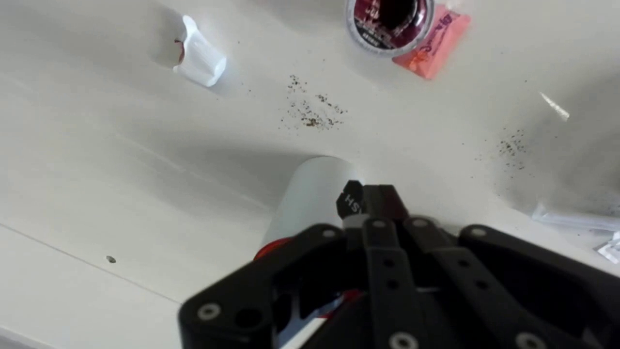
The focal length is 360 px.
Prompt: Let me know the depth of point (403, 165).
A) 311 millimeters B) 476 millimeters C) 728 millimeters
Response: A

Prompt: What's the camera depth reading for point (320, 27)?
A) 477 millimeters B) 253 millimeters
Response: B

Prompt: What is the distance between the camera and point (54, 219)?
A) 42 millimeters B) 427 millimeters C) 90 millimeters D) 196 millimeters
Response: B

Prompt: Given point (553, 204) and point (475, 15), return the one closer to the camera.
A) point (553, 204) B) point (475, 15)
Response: B

